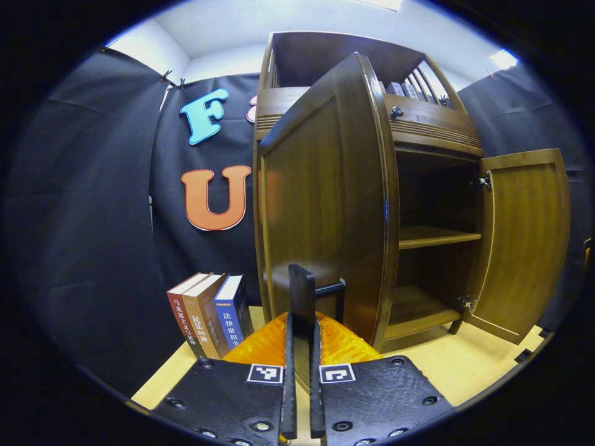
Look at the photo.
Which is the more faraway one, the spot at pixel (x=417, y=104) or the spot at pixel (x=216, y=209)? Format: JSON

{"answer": "spot at pixel (x=216, y=209)"}

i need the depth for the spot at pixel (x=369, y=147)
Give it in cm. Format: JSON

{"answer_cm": 12.9}

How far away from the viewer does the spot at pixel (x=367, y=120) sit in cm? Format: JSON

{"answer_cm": 12.5}

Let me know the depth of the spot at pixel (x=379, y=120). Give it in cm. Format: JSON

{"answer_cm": 11.7}

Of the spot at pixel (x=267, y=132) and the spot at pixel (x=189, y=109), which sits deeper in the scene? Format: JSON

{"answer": "spot at pixel (x=189, y=109)"}

